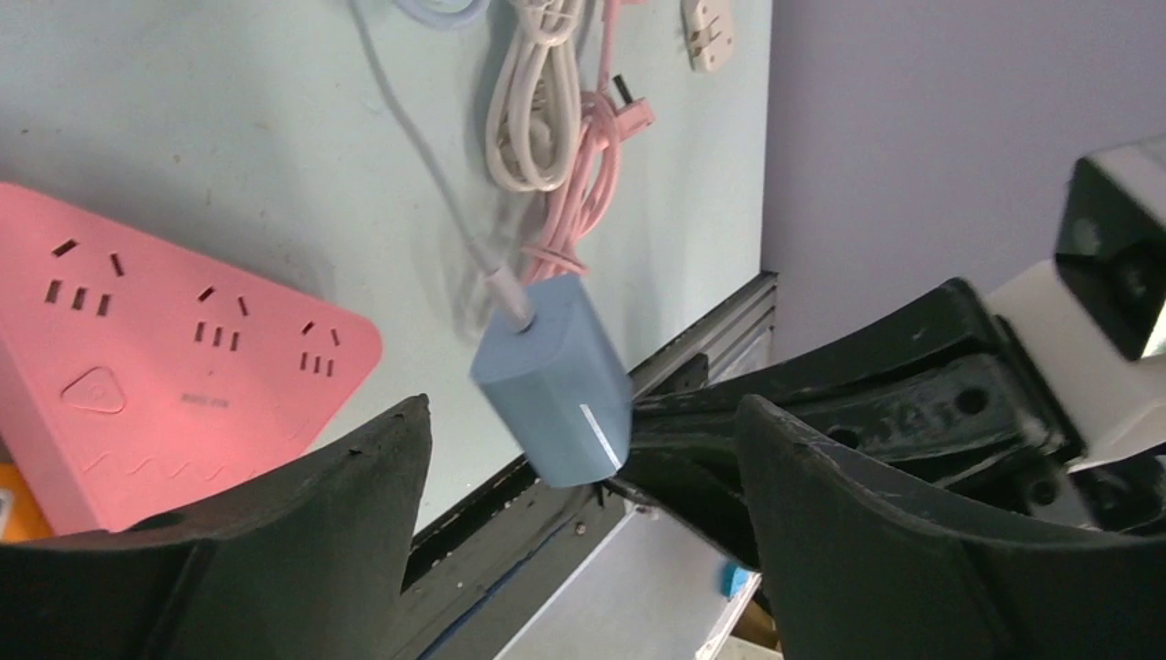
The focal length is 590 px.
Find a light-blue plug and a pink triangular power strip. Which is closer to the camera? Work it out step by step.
Light-blue plug: at (547, 374), depth ≈ 14.2 cm
Pink triangular power strip: at (183, 370), depth ≈ 20.0 cm
Compare the depths: 14.2 < 20.0
Answer: light-blue plug
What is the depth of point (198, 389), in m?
0.204
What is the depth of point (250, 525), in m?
0.069
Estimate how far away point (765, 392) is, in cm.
18.0
